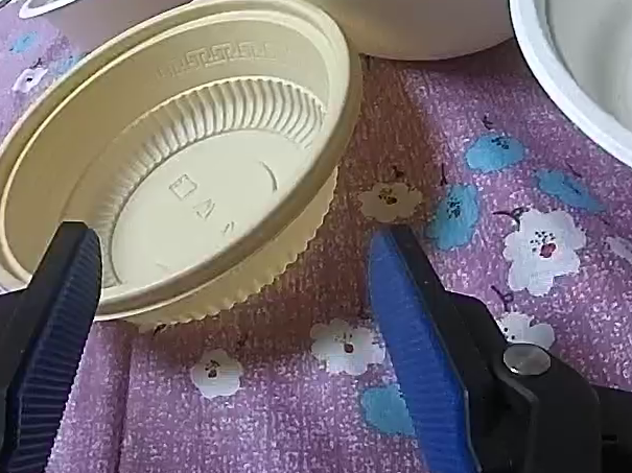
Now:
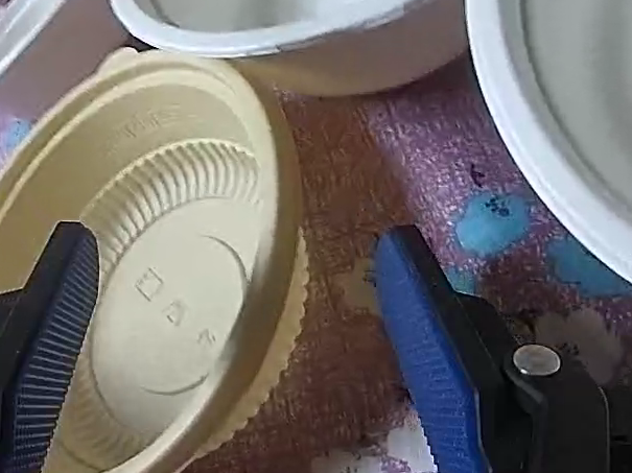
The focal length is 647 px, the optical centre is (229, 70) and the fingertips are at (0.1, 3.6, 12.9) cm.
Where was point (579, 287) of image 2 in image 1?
[557, 199]
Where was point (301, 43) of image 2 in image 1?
out of view
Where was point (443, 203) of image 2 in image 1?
[458, 137]
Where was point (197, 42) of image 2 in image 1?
out of view
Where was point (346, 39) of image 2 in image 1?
out of view
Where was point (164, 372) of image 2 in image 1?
[183, 253]
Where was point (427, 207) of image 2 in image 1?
[445, 140]
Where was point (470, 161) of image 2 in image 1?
[483, 114]
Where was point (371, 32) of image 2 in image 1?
out of view
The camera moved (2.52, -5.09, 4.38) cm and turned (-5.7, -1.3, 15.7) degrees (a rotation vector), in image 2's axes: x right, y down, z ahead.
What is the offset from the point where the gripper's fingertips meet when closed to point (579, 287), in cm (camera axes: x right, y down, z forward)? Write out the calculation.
In image 1: (557, 199)
Lens distortion: too large to triangulate
Depth ≈ 11.4 cm
Right of the camera ≈ 7.2 cm
Down from the camera ≈ 4.5 cm
Offset = (right, down, depth) − fingertips = (7.2, 4.5, 11.4) − (0.1, 3.6, 12.9) = (7.1, 0.9, -1.5) cm
Is that point where the fingertips would close? no
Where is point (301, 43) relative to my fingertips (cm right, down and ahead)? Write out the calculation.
In image 1: out of view, so can't triangulate
Depth ≈ 13.9 cm
Right of the camera = (x − centre x) × depth ÷ focal length = (301 − 229) × 13.9 ÷ 647 = 1.5 cm
Down from the camera = (y − centre y) × depth ÷ focal length = (43 − 70) × 13.9 ÷ 647 = -0.6 cm
Offset = (right, down, depth) − fingertips = (1.5, -0.6, 13.9) − (0.1, 3.6, 12.9) = (1.4, -4.2, 1.0) cm
Is that point where the fingertips would close? no
